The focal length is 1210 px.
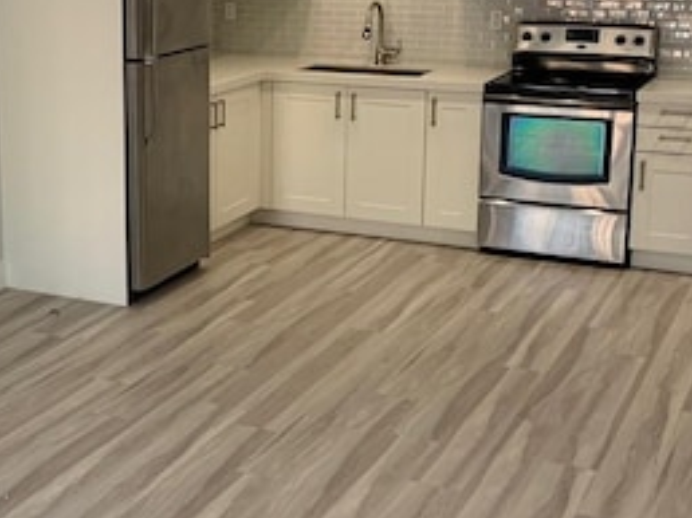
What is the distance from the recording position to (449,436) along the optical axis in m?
4.50

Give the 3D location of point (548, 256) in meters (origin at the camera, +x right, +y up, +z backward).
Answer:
(1.08, 0.02, -6.77)

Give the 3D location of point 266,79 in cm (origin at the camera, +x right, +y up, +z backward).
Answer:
(-46, 105, -702)

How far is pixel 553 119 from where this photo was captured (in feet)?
21.4

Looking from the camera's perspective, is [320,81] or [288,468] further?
[320,81]

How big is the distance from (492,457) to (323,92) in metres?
3.16

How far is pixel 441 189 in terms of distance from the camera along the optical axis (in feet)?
22.6

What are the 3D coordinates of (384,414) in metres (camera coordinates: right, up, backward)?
(0.14, -0.58, -4.66)

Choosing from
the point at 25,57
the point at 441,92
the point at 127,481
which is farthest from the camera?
the point at 441,92

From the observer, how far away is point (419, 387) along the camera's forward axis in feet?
16.2

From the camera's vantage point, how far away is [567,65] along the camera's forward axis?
6.94 metres

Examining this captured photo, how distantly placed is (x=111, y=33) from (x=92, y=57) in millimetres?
157

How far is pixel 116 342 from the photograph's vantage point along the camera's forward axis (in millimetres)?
5296

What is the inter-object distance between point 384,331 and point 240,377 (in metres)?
0.88

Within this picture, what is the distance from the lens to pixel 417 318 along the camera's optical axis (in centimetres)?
579

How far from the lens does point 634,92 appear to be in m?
6.42

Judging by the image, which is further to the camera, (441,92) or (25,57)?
(441,92)

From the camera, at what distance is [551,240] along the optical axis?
6.73 metres

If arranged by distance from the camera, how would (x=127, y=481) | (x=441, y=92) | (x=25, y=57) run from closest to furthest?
(x=127, y=481), (x=25, y=57), (x=441, y=92)

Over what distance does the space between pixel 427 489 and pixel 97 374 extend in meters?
1.55

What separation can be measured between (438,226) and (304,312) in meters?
1.44

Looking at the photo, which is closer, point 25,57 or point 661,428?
point 661,428

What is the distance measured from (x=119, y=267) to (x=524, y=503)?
97.2 inches
